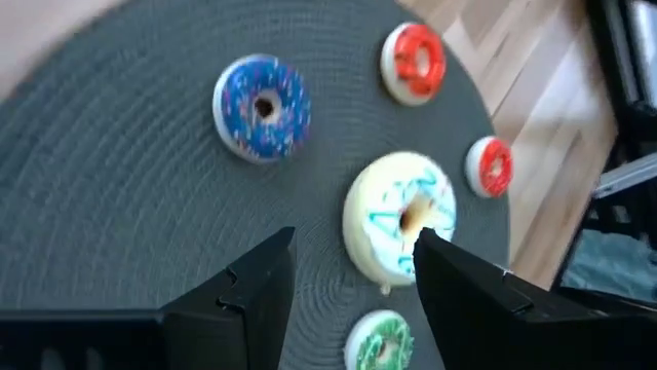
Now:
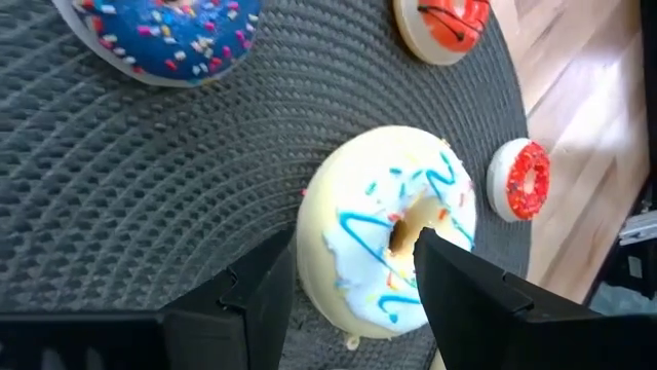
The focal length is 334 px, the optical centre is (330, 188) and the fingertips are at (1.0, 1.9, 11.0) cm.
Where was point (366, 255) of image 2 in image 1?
[387, 235]
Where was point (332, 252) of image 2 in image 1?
[367, 236]
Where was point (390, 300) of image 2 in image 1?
[405, 259]
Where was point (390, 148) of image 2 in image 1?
[394, 170]
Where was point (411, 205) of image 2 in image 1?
[410, 201]
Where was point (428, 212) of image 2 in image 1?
[421, 203]
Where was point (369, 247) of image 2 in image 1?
[387, 231]
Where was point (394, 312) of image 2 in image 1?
[408, 267]
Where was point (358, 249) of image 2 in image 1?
[382, 233]
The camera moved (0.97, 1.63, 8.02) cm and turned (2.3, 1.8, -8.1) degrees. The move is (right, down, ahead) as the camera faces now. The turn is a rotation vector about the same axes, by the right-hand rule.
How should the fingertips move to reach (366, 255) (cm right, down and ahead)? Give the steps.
Same point in image 1: (387, 235)
Lens distortion: small
Without the rotation = (387, 235) rotated by (-2.3, -1.8, 8.1) degrees = (369, 255)
Disparity in x = 369 − 366 = 3 px, too small to triangulate
Depth by eye ≈ 11.2 cm
Right of the camera = (x − centre x) × depth ÷ focal length = (366 − 330) × 11.2 ÷ 334 = 1.2 cm
Down from the camera = (y − centre y) × depth ÷ focal length = (255 − 188) × 11.2 ÷ 334 = 2.2 cm
From the fingertips = (right, down, depth) − fingertips = (1.2, 2.2, 11.2) − (1.0, 1.9, 11.0) = (0.2, 0.3, 0.2) cm
If I closed now, would that point be between the fingertips? yes
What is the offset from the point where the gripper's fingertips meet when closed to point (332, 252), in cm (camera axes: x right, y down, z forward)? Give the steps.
Same point in image 1: (367, 236)
Lens distortion: small
Without the rotation = (367, 236) rotated by (-2.3, -1.8, 8.1) degrees = (349, 254)
Disparity in x = 349 − 332 = 17 px
Pixels from centre = 349 − 330 = 19 px
Depth = (focal length × move right − pixels from centre × move ahead) ÷ disparity = (334 × 0.97 − 19 × 8.02) ÷ 17 = (323.98 − 152.38) ÷ 17 = 171.6 ÷ 17 = 10.1 cm
Right of the camera = (x − centre x) × depth ÷ focal length = (332 − 330) × 10.1 ÷ 334 = 0.1 cm
Down from the camera = (y − centre y) × depth ÷ focal length = (252 − 188) × 10.1 ÷ 334 = 1.9 cm
From the fingertips = (right, down, depth) − fingertips = (0.1, 1.9, 10.1) − (1.0, 1.9, 11.0) = (-0.9, 0.0, -0.9) cm
If I closed now, would that point be between the fingertips? yes
